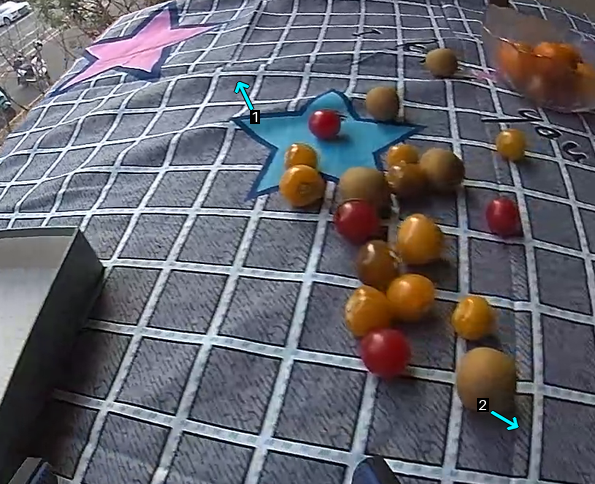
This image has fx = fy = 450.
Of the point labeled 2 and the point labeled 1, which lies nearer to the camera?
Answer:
The point labeled 2.
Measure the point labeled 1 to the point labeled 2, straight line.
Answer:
32.4 cm.
